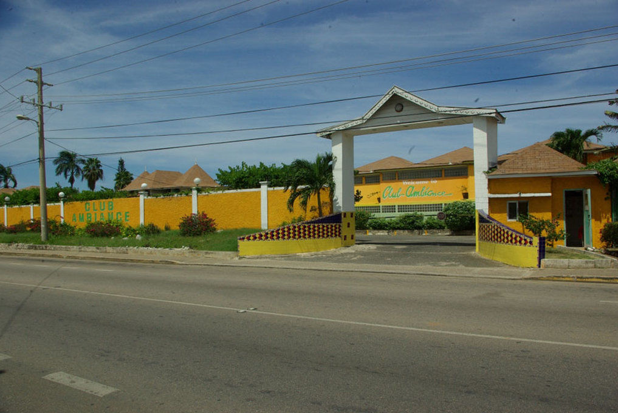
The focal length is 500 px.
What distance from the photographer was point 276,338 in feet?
23.9

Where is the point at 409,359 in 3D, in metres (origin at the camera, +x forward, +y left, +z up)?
(6.12, -1.24, -1.89)

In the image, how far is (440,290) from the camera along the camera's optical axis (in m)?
11.7

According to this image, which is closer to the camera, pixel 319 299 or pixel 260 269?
pixel 319 299

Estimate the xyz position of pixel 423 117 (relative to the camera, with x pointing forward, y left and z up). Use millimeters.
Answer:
(20594, -4725, 3682)

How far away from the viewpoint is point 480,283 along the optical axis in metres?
12.9

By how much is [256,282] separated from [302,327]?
19.2ft

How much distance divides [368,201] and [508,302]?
35014mm

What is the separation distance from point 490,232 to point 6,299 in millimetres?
14967

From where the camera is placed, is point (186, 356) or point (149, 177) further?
point (149, 177)

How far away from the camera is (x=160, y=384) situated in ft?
17.8

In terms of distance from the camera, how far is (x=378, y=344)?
6875 millimetres

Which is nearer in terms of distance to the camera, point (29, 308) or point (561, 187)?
point (29, 308)

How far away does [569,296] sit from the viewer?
417 inches

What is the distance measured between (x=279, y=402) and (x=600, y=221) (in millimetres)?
17554

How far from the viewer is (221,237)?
2438 centimetres

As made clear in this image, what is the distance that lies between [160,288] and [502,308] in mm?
8021

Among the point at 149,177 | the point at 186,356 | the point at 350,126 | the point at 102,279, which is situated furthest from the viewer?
the point at 149,177

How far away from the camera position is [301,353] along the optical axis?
649 cm

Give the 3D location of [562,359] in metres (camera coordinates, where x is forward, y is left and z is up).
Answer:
(6.03, -3.07, -1.86)

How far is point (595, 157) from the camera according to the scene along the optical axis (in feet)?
100.0

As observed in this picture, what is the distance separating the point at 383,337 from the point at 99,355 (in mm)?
3892

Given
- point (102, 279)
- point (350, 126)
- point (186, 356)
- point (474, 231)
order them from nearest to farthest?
point (186, 356) < point (102, 279) < point (350, 126) < point (474, 231)
